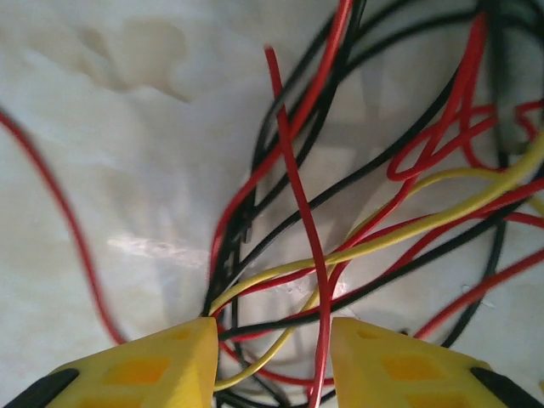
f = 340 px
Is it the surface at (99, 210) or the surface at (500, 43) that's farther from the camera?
the surface at (99, 210)
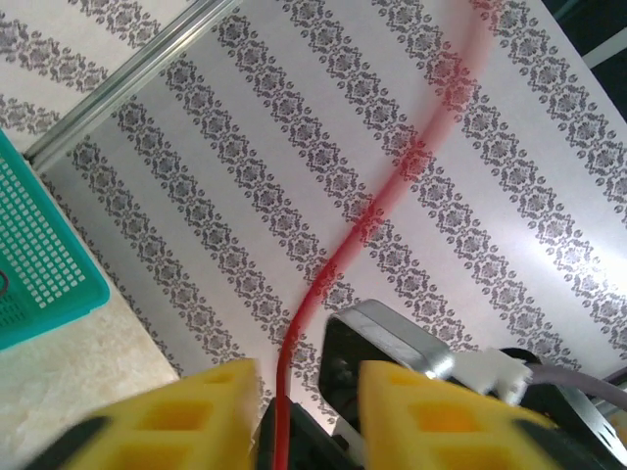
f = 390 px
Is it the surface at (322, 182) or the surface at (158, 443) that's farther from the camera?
the surface at (322, 182)
